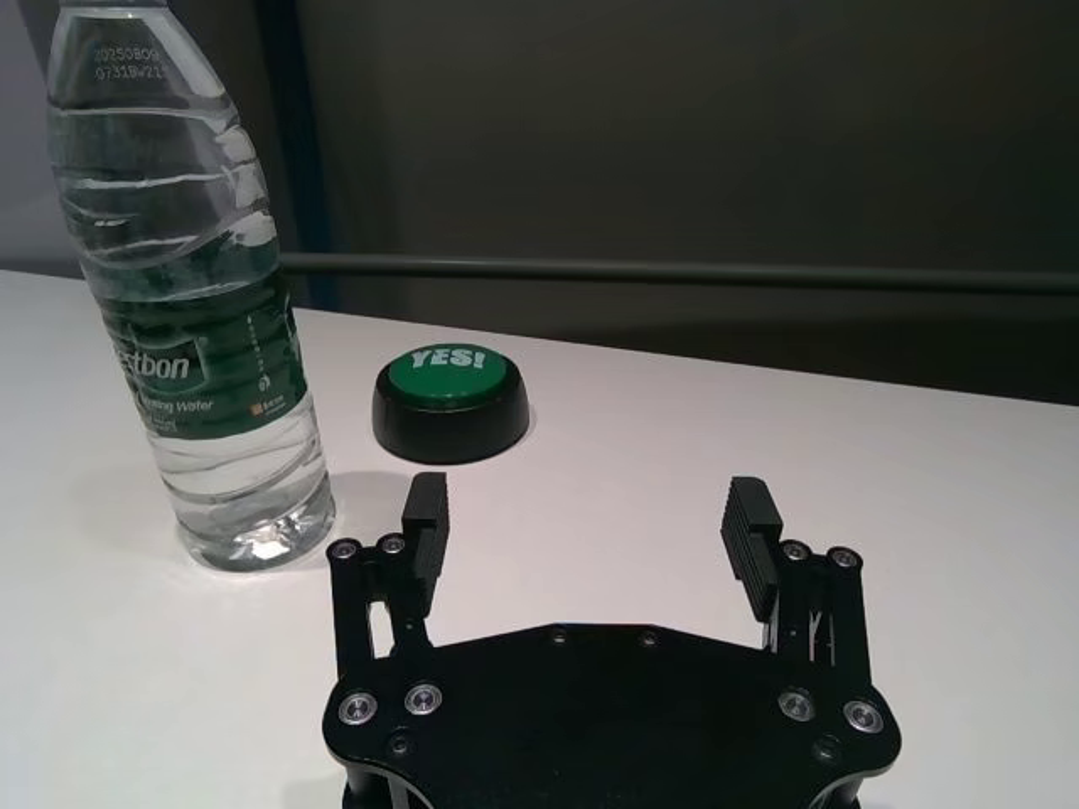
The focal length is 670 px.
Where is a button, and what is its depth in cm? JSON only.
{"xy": [450, 401], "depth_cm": 35.5}
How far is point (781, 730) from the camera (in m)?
0.100
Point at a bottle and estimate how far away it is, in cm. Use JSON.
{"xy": [196, 304], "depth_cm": 22.3}
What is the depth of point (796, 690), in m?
0.107
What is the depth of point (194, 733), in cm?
22.2
